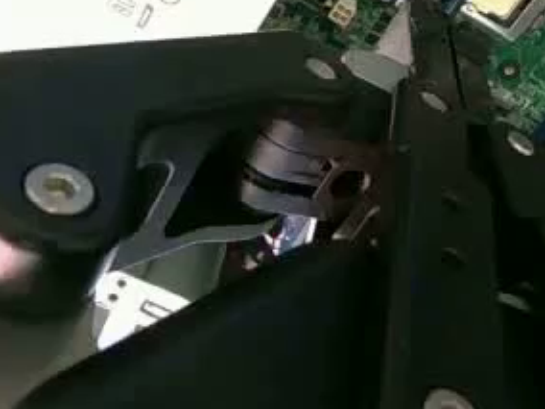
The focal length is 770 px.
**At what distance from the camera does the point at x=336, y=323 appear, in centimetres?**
Roughly 8.0 cm from the viewpoint.

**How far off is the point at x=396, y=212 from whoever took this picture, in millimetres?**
89 mm.

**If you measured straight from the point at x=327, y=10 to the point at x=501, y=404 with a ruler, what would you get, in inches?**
It's about 12.4 in.

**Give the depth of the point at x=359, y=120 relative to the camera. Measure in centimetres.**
Looks like 11.6 cm.

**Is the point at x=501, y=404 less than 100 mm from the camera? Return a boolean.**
true

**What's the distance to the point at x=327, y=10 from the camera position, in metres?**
Approximately 0.363 m.

